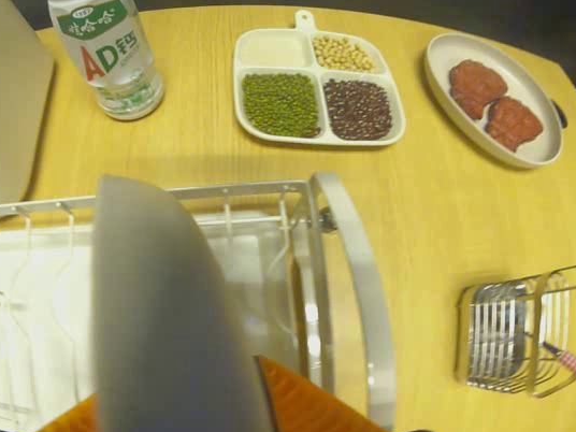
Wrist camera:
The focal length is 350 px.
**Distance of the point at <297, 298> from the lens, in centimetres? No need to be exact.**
approx. 25 centimetres

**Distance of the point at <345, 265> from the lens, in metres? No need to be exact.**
approx. 0.27 metres

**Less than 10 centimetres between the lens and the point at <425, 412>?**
no

